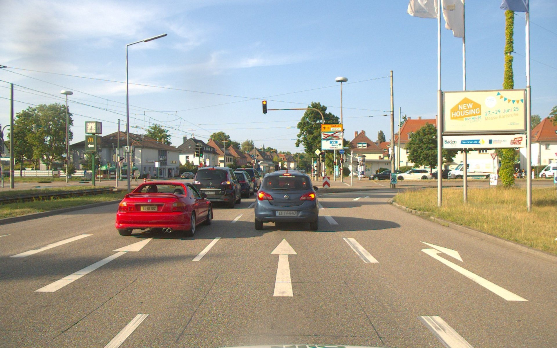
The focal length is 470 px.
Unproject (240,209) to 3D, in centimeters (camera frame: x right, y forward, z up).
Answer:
(-169, 1855, -145)

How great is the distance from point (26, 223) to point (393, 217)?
11277 millimetres

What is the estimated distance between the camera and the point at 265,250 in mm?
9070

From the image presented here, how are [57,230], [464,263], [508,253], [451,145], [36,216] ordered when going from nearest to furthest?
1. [464,263]
2. [508,253]
3. [57,230]
4. [36,216]
5. [451,145]

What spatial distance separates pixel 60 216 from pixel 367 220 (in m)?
9.91

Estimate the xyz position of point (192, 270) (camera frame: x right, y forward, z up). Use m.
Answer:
(-1.39, 7.19, -1.46)

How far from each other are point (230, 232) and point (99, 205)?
379 inches

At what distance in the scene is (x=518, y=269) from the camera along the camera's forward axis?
756 centimetres

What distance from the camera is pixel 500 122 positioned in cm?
1776

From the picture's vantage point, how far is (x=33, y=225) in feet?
41.2

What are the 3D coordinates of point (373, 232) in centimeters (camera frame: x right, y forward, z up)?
(229, 1186, -148)

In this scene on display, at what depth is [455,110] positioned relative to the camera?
17986 millimetres

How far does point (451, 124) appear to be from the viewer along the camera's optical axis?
58.9 feet

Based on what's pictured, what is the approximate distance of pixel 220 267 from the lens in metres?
7.49

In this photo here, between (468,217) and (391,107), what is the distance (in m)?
28.1

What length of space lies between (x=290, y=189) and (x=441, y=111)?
29.4 ft

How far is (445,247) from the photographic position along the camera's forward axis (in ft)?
32.1

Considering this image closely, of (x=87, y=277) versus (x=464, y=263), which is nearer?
(x=87, y=277)

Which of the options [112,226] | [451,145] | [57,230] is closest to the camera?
[57,230]

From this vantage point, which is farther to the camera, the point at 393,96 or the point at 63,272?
the point at 393,96

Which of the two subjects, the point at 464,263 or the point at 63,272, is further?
the point at 464,263

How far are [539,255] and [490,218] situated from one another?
516 cm

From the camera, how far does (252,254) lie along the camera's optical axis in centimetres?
866
